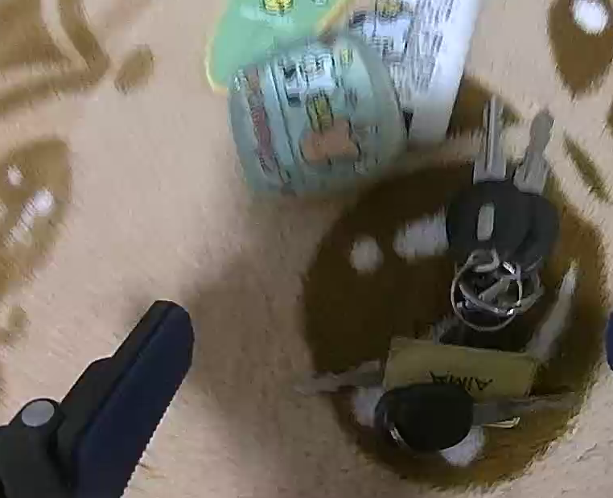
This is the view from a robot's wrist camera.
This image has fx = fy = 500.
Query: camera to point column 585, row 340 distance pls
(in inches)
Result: About 6.2 inches
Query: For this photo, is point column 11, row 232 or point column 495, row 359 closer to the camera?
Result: Point column 495, row 359
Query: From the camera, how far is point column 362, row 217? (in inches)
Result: About 7.0 inches
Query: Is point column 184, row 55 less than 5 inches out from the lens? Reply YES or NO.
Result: NO
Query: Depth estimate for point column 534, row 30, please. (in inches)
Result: About 7.0 inches
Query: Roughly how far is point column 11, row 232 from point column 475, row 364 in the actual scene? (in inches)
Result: About 8.4 inches
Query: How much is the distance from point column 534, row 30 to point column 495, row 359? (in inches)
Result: About 5.3 inches
